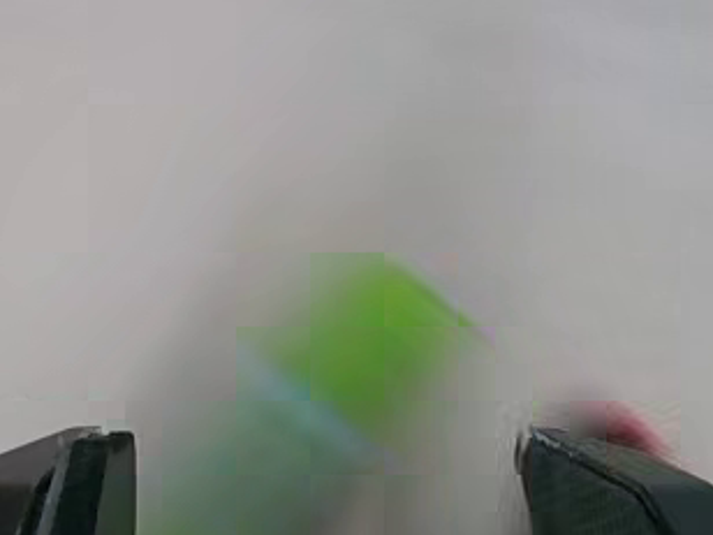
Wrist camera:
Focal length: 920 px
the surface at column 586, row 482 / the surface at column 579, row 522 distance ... 0.004 metres.
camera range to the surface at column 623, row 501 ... 0.080 metres.
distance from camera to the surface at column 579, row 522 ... 0.088 metres.
